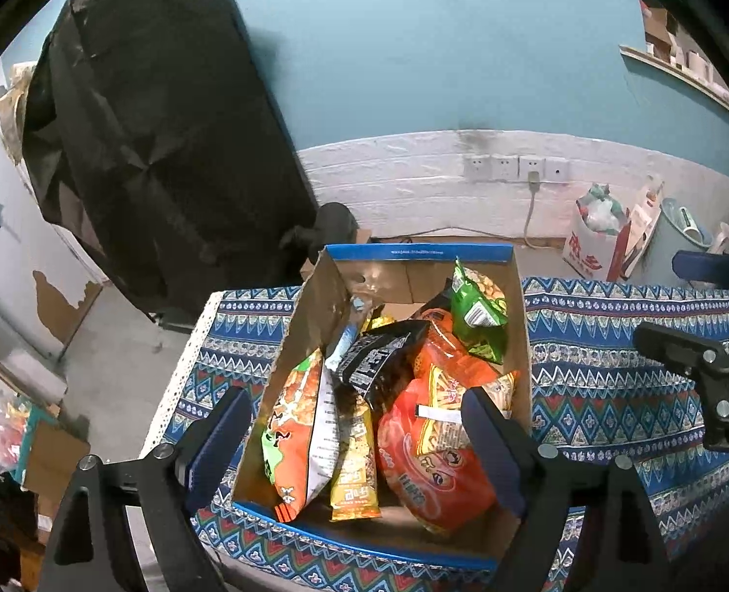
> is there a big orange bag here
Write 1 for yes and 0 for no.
1
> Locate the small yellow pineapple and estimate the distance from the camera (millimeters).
This photo doesn't show any small yellow pineapple.
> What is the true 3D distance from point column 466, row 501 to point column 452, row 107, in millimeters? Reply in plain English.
The 3D distance between point column 466, row 501 and point column 452, row 107 comes to 843 millimetres.
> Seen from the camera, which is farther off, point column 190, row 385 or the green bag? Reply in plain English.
Of point column 190, row 385 and the green bag, the one with the larger depth is point column 190, row 385.
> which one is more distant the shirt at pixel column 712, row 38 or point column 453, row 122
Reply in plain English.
I can't see the shirt here.
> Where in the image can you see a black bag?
column 381, row 364
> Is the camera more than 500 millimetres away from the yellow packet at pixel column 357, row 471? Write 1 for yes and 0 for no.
0
